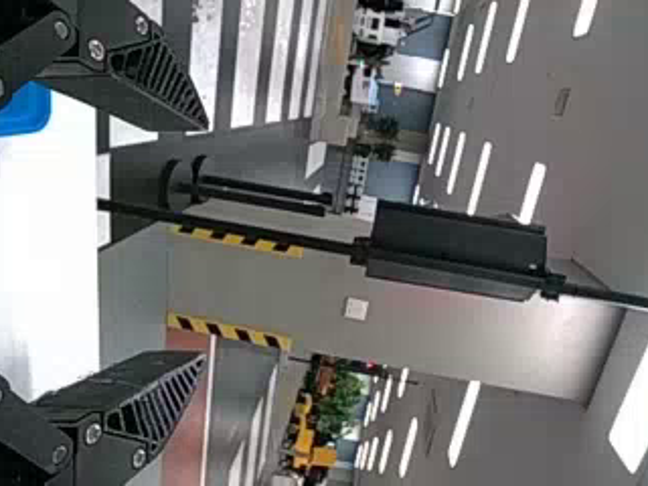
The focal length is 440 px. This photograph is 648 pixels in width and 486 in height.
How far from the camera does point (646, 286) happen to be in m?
2.183

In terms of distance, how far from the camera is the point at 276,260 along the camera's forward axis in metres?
2.512

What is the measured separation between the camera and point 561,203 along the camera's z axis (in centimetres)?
338.9

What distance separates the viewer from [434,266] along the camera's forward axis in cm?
163.0

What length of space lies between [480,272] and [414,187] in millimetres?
9151

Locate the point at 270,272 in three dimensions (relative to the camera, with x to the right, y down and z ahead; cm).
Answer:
(-29.8, 16.8, 254.1)

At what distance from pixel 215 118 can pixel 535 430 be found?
10.424 feet

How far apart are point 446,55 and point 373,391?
7.759 metres

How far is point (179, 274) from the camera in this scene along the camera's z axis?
8.636 feet

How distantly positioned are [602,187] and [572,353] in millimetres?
1197

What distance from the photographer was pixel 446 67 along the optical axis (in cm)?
990.5

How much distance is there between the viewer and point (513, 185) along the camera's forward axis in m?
4.635

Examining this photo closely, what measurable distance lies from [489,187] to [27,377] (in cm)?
571.6

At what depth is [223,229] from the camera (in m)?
1.807

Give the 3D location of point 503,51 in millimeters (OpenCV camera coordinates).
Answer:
(2547, -2723, 5980)

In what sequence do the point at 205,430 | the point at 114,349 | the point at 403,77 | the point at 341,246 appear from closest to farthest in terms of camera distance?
the point at 341,246 → the point at 114,349 → the point at 205,430 → the point at 403,77

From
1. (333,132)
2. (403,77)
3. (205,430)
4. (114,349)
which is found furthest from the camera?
(403,77)

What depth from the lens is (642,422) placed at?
6.478ft

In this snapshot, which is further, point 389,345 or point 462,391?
point 462,391

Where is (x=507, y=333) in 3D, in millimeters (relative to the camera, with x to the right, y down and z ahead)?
(1052, 518, 2429)

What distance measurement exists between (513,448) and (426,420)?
100.79 inches

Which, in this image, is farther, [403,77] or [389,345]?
[403,77]

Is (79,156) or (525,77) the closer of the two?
(79,156)
